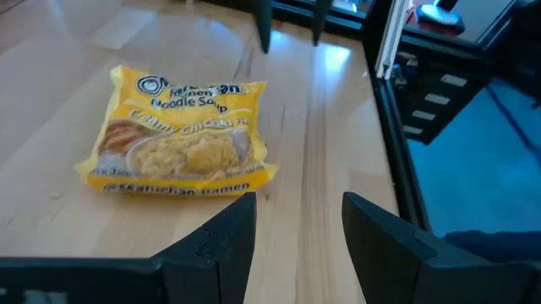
- the crinkly yellow Maruchan ramen packet near (179,147) lateral displacement from the gripper axis: Left by 3.1 inches
- the crinkly yellow Maruchan ramen packet near (179,147) depth along approach from the gripper tips: 3.8 inches
